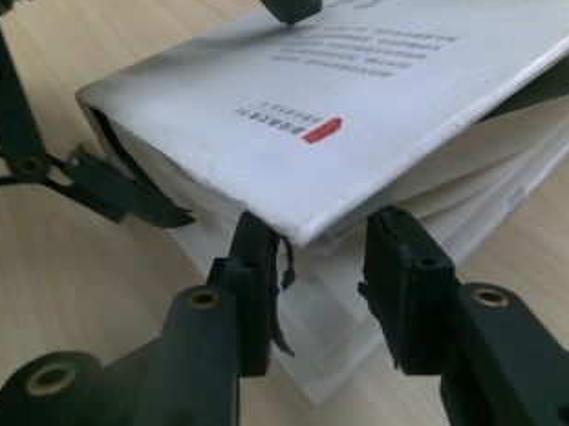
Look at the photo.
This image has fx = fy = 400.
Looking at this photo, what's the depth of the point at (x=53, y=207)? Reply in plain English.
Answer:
Somewhere near 175 millimeters.
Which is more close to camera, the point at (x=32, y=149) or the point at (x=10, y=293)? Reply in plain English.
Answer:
Should be the point at (x=32, y=149).
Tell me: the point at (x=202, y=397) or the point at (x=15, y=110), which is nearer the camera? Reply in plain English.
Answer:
Pretty sure it's the point at (x=202, y=397).
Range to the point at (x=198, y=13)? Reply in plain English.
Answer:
About 264 millimeters.
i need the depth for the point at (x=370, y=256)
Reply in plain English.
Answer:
Around 93 millimeters.
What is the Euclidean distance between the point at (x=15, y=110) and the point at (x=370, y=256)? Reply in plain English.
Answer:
That's roughly 101 millimeters.
